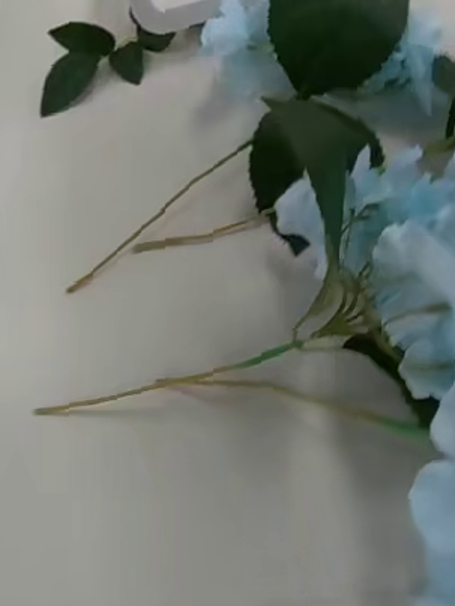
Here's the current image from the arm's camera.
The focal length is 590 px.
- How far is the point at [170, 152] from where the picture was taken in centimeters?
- roughly 46.1 cm
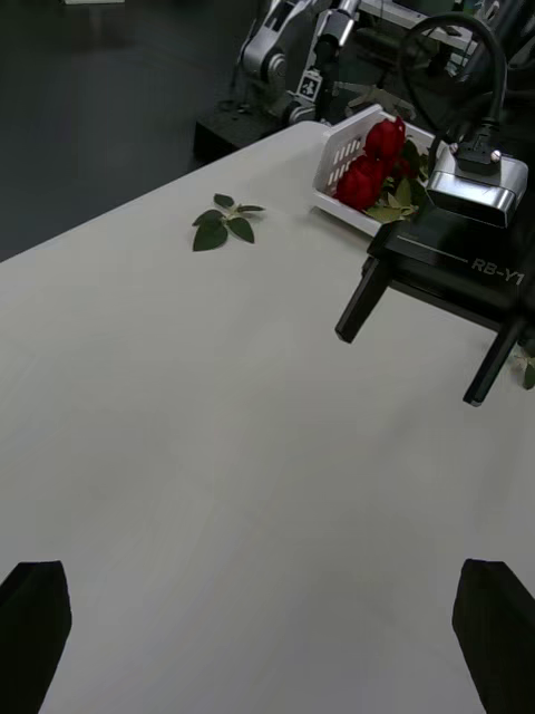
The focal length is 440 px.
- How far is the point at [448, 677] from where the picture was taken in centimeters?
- roughly 34.5 cm
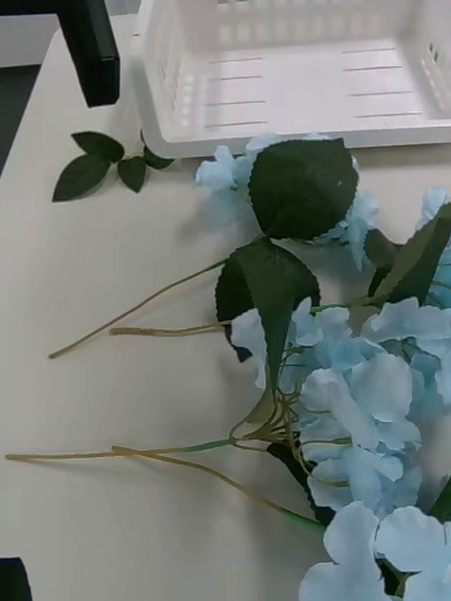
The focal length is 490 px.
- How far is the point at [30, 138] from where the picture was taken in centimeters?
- roughly 62.8 cm
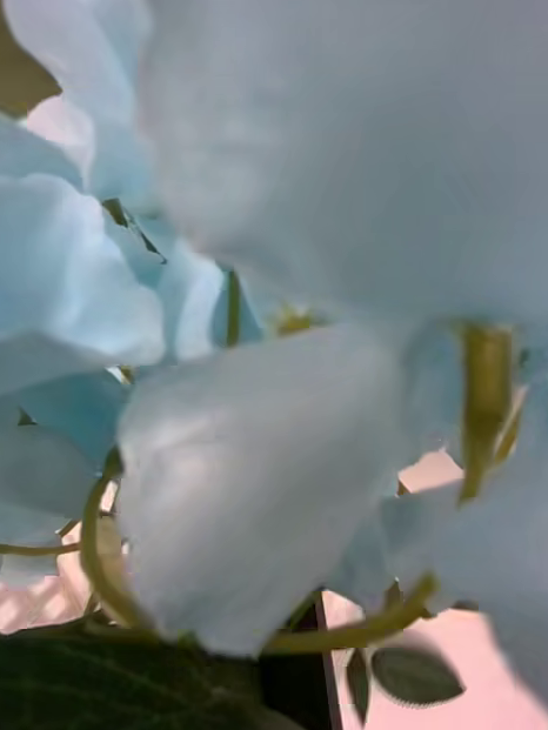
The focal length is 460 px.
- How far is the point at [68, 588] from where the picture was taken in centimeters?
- roughly 40.8 cm
